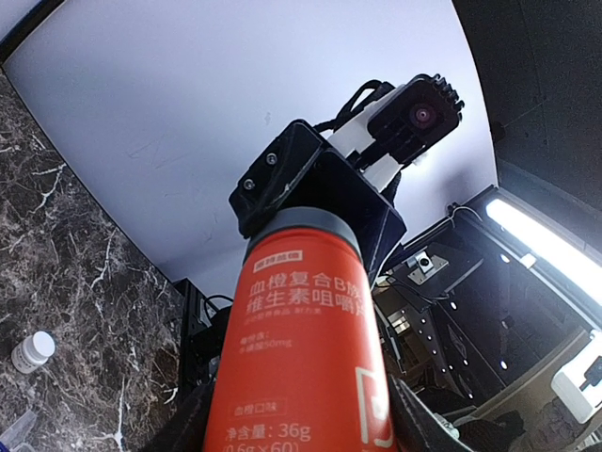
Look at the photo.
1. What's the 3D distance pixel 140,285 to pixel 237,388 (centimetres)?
Around 59.6 cm, point to point.
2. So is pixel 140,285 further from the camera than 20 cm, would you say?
yes
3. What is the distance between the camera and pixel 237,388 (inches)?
Approximately 2.8 in.
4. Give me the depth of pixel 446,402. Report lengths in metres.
2.284 m from the camera.
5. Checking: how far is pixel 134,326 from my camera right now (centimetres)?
About 50.1 cm.
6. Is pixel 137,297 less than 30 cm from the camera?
no
